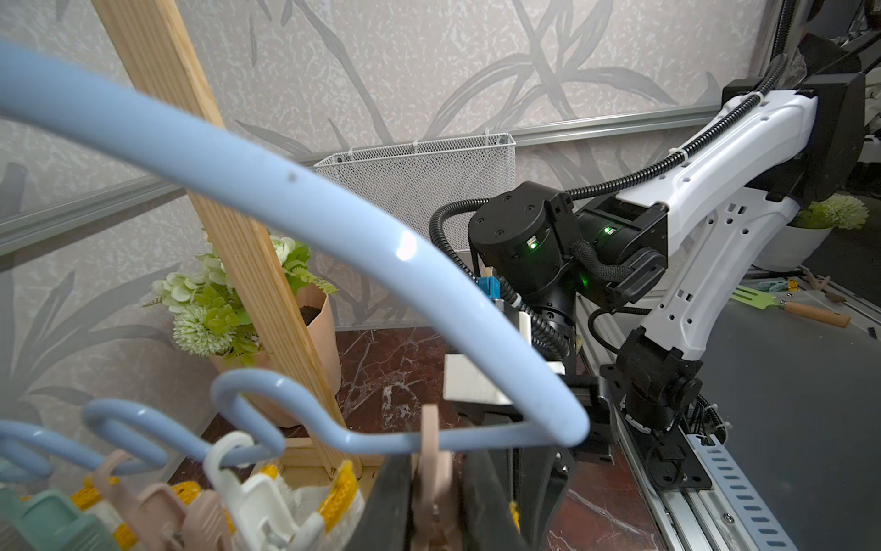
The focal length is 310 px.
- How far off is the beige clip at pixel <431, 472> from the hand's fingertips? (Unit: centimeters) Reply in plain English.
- Straight-line range from the fingertips to the beige clip at pixel <431, 472>: 2.2 cm.
